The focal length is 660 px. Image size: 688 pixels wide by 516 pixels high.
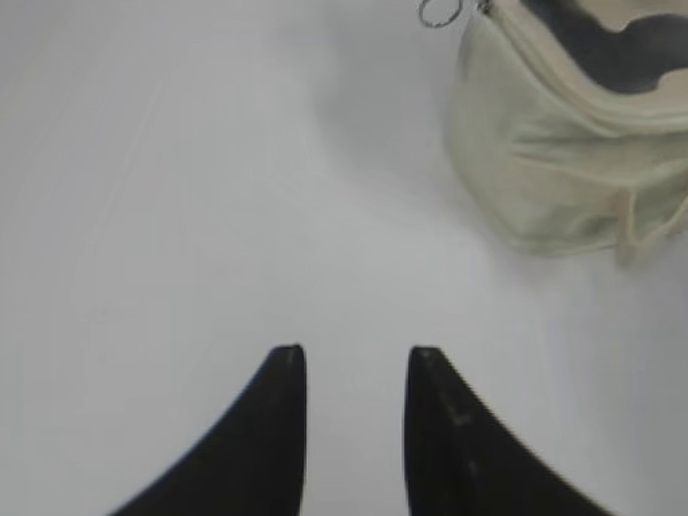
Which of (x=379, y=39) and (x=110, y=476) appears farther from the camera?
(x=379, y=39)

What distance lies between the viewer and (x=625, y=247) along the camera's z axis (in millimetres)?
389

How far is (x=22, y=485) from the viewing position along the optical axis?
34.4 centimetres

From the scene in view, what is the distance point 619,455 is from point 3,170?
0.436 meters

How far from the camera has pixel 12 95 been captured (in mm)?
514

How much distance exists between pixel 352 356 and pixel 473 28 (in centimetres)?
21.9

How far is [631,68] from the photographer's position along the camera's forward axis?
34.0 centimetres

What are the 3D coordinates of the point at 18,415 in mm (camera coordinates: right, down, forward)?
(-176, 85, 365)

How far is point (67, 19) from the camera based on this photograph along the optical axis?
1.887 ft

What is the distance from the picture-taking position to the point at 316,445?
14.20 inches

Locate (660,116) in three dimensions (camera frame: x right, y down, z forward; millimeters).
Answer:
(157, -70, 325)

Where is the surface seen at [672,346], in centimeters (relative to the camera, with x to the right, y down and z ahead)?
(19.7, 5.3, 40.4)

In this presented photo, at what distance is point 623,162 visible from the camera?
368 mm

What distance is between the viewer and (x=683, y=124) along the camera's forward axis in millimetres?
330

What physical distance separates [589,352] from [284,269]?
193mm

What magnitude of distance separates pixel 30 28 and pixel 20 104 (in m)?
0.103

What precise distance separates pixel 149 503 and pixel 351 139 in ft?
1.459

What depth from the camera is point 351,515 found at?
13.47 inches

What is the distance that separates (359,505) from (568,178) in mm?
212

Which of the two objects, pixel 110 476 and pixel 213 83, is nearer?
pixel 110 476

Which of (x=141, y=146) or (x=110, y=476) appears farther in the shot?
(x=141, y=146)
